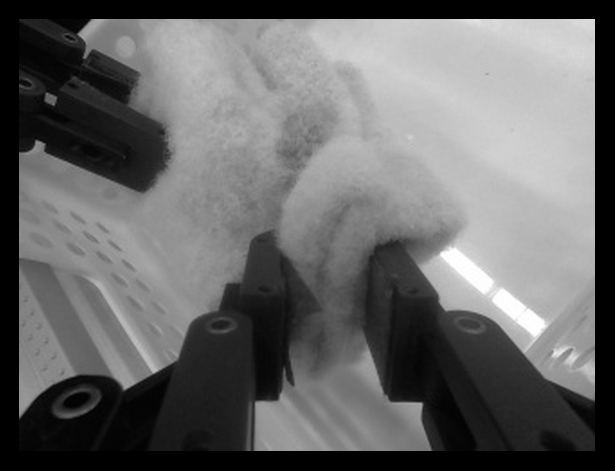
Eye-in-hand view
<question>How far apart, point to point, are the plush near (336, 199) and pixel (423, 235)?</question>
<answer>~2.8 centimetres</answer>
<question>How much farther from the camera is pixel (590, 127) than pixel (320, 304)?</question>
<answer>~7.9 centimetres</answer>
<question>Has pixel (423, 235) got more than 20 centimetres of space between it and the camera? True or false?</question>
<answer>False</answer>
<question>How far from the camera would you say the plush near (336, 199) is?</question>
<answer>~7.9 centimetres</answer>
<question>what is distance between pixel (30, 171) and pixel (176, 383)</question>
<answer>~16.3 centimetres</answer>
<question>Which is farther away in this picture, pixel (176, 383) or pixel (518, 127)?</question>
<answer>Pixel (518, 127)</answer>
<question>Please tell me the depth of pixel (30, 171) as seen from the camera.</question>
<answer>~16.7 centimetres</answer>
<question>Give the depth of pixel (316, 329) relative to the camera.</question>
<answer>~9.1 centimetres</answer>
